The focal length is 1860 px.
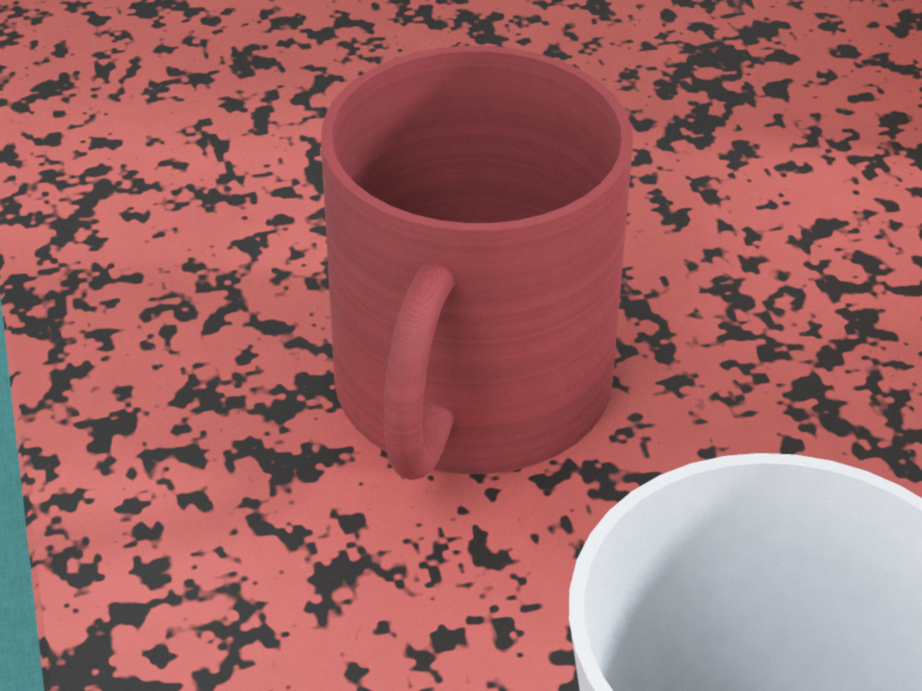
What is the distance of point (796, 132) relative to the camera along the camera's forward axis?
2.137 ft

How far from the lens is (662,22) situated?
27.67 inches

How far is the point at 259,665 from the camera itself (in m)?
0.479

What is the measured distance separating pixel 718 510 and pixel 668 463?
0.127 m

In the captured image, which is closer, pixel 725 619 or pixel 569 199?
pixel 725 619

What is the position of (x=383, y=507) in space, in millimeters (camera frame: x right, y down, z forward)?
(-22, 45, 520)

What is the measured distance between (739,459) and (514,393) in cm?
11.8

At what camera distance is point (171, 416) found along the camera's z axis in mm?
546

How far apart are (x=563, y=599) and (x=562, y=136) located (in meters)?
0.135

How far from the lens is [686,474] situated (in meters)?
0.397

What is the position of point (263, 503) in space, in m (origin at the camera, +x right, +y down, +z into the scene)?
(-0.055, 0.044, 0.521)

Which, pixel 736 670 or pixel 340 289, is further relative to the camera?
pixel 340 289

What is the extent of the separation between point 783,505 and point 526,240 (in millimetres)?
106

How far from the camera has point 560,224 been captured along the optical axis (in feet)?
1.558

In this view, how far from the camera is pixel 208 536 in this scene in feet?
1.678

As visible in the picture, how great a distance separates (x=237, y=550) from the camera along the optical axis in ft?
1.667

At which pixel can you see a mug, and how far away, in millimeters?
(475, 280), 480 millimeters
